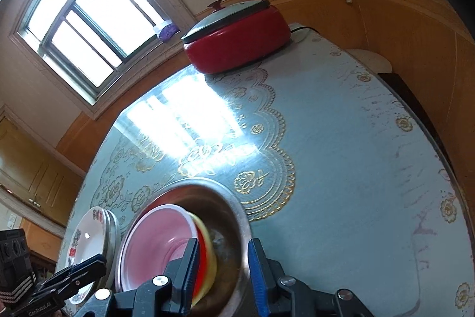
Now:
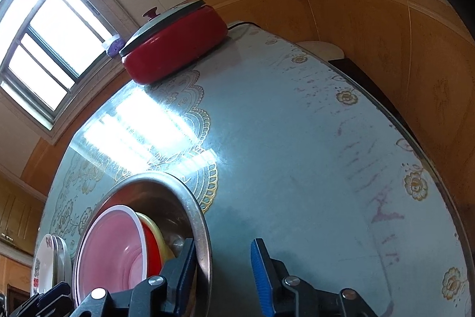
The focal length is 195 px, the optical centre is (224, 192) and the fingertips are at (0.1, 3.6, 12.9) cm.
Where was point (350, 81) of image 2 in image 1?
[407, 109]
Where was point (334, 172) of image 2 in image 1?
[390, 188]
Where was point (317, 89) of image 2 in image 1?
[380, 111]
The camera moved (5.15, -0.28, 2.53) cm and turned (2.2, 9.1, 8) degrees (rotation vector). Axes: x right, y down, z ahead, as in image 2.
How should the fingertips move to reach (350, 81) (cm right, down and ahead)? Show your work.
Same point in image 1: (407, 109)
Lens distortion: too large to triangulate
Estimated depth ≈ 18.4 cm
Right of the camera ≈ 16.5 cm
Down from the camera ≈ -14.4 cm
From the fingertips = (right, down, depth) − fingertips = (16.5, -14.4, 18.4) − (0.1, 3.6, 12.9) = (16.4, -18.0, 5.5) cm
Between the fingers? no
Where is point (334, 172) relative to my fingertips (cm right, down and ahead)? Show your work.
Same point in image 1: (390, 188)
Lens distortion: too large to triangulate
Estimated depth ≈ 14.9 cm
Right of the camera ≈ 9.5 cm
Down from the camera ≈ -1.7 cm
From the fingertips = (right, down, depth) − fingertips = (9.5, -1.7, 14.9) − (0.1, 3.6, 12.9) = (9.4, -5.3, 2.0) cm
Between the fingers? no
